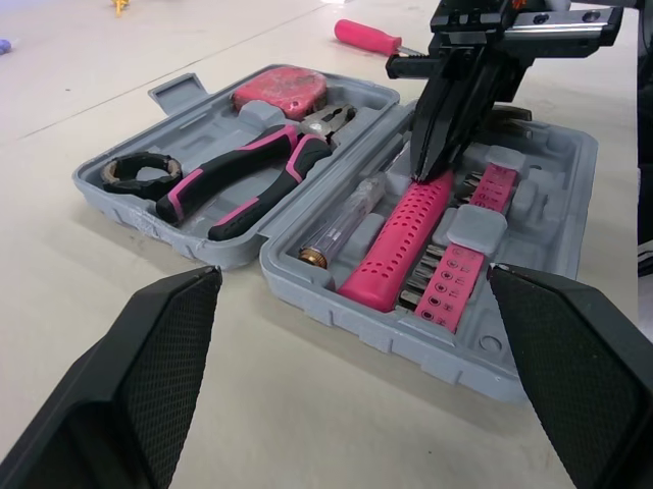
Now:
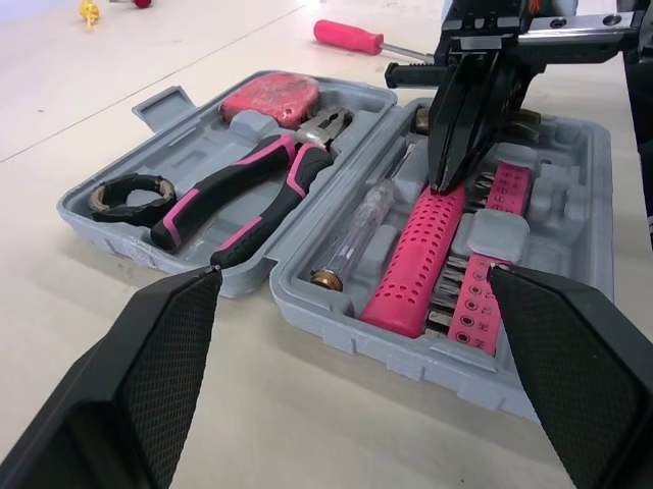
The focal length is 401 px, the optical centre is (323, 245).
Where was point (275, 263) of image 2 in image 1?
[267, 239]
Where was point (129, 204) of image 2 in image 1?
[138, 178]
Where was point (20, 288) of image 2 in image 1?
[34, 248]
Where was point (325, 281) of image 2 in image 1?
[311, 258]
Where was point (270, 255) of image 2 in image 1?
[263, 232]
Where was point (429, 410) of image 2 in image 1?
[393, 379]
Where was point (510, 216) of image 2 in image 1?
[491, 213]
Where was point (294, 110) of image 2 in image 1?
[300, 103]
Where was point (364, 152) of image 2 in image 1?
[362, 145]
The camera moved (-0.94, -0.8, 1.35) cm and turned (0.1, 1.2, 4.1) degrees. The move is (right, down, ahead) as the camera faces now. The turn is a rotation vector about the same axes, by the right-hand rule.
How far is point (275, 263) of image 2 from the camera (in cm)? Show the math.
Match in image 1: (267, 239)
Lens distortion: small
Corrected for the turn = (267, 239) rotated by (-0.1, -1.2, -4.1) degrees = (258, 244)
Disparity in y = 244 - 263 = -19 px
Pixels from centre = 244 - 245 = -1 px
Depth = (focal length * move down - pixels from centre * move ahead) / disparity = (401 * (-0.8) - (-1) * 1.35) / (-19) = (-320.8 - (-1.35)) / (-19) = -319.45 / (-19) = 16.8 cm
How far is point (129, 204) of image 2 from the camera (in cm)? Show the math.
Match in image 1: (138, 178)
Lens distortion: small
Corrected for the turn = (138, 178) rotated by (-0.1, -1.2, -4.1) degrees = (123, 192)
Disparity in y = 192 - 204 = -12 px
Pixels from centre = 192 - 245 = -53 px
Depth = (focal length * move down - pixels from centre * move ahead) / disparity = (401 * (-0.8) - (-53) * 1.35) / (-12) = (-320.8 - (-71.55)) / (-12) = -249.25 / (-12) = 20.8 cm
